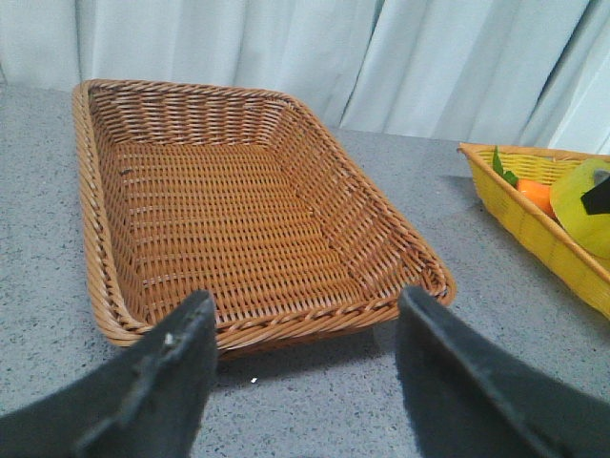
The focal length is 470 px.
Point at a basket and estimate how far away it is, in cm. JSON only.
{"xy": [221, 191], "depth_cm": 45.3}
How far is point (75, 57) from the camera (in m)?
0.540
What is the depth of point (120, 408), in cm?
6.2
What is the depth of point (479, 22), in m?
0.651
